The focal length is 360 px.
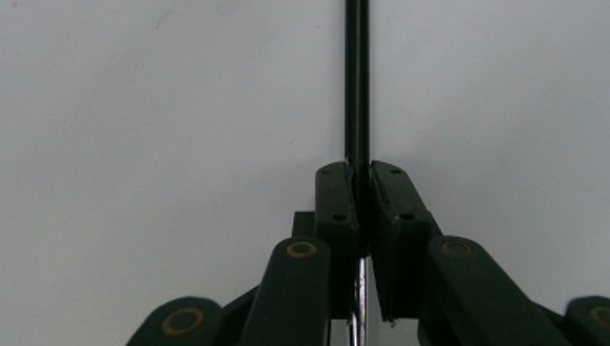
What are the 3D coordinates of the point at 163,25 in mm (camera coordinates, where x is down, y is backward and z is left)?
(-49, -121, 47)

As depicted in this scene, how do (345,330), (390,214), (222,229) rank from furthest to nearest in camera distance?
(222,229)
(345,330)
(390,214)

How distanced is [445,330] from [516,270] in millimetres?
56

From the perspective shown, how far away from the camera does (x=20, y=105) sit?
0.125 m

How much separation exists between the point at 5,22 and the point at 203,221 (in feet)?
0.320

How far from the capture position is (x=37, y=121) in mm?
124

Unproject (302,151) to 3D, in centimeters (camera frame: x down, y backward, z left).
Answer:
(-0.7, -11.3, 0.1)

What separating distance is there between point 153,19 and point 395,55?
81mm

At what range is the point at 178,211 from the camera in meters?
0.117

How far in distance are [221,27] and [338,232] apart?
0.273ft

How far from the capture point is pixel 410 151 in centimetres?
10.9

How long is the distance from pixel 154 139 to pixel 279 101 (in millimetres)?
42

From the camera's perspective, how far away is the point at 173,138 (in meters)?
0.118

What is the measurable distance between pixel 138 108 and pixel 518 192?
12.3cm

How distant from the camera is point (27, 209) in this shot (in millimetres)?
122

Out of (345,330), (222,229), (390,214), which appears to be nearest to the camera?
(390,214)

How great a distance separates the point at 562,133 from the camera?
105 millimetres

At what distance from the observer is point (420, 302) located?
0.073 meters

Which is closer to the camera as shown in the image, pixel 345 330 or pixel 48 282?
pixel 345 330

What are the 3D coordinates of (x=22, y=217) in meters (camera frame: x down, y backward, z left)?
(0.015, -0.122, 0.093)

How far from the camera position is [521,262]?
0.341ft

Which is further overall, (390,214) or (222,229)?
(222,229)

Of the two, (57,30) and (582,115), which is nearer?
(582,115)
